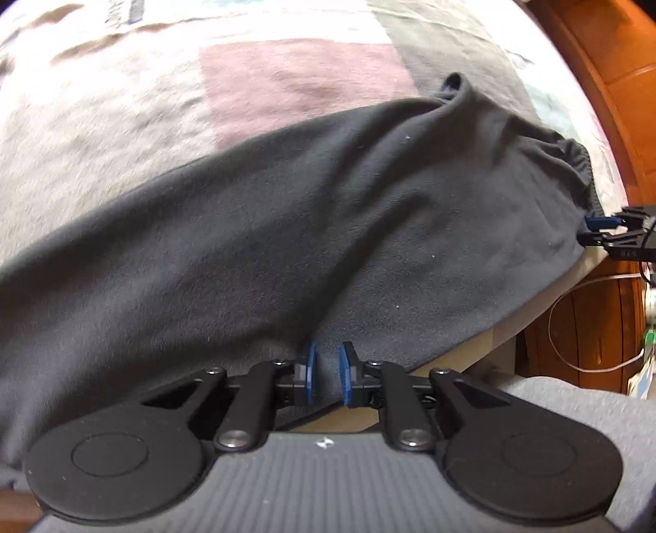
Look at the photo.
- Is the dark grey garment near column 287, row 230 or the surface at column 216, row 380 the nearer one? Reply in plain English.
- Comparing how far the dark grey garment near column 287, row 230 and the surface at column 216, row 380 are from the camera, the nearer is the surface at column 216, row 380.
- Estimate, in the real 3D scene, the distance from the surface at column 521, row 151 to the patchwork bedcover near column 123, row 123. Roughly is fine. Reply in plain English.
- The real-world distance between the surface at column 521, row 151 and the patchwork bedcover near column 123, row 123 is approximately 352 millimetres.
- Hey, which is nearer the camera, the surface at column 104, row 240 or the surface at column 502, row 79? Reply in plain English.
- Of the surface at column 104, row 240 and the surface at column 502, row 79, the lower depth value goes to the surface at column 104, row 240.
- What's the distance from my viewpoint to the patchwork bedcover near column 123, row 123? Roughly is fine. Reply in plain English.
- Seen from the camera, the patchwork bedcover near column 123, row 123 lies at a depth of 137 millimetres.
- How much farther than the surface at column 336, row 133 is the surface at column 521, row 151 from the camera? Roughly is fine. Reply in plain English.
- The surface at column 521, row 151 sits deeper in the scene than the surface at column 336, row 133, by 89 millimetres.
